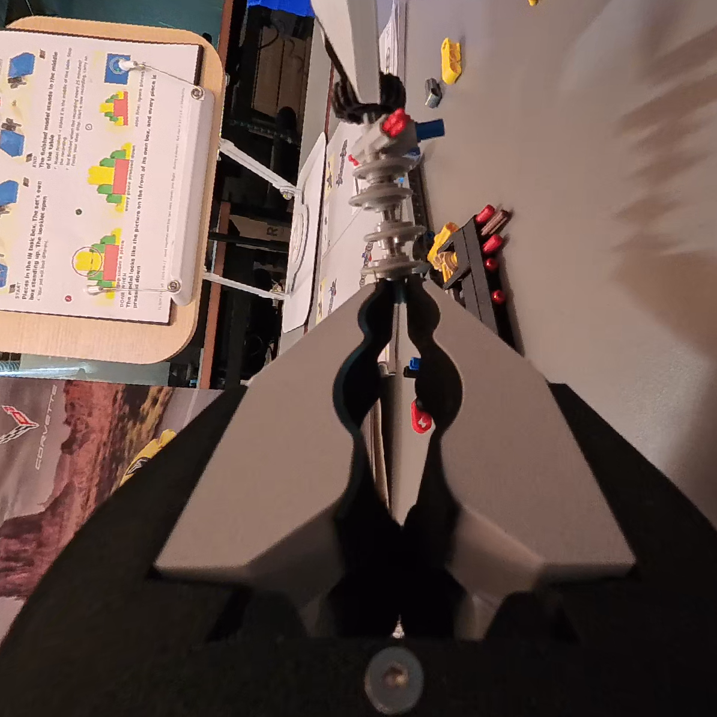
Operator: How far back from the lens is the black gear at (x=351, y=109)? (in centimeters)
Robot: 13.0
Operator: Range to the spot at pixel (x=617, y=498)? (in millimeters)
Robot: 71
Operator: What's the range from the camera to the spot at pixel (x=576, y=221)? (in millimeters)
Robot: 153
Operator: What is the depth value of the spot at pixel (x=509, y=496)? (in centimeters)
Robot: 7.3
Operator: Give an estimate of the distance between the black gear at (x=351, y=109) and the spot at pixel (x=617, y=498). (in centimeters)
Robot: 11.5
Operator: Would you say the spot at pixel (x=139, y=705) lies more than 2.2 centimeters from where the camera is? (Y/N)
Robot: Y.
